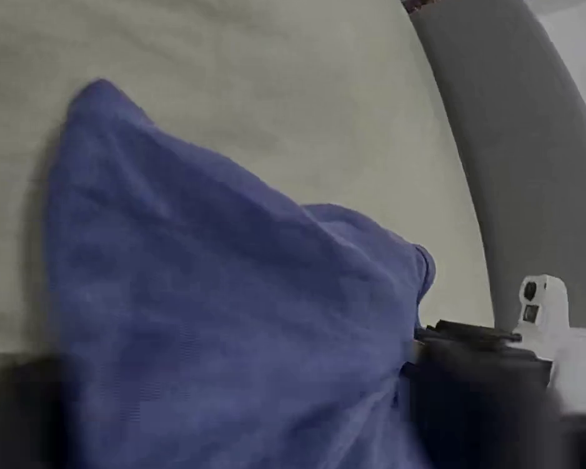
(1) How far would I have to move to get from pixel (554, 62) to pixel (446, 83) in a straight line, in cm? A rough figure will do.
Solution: 43 centimeters
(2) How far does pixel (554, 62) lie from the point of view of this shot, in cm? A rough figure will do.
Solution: 95 centimeters
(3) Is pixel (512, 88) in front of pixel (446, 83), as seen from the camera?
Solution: yep
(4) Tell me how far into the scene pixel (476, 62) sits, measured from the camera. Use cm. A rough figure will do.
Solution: 114 centimeters
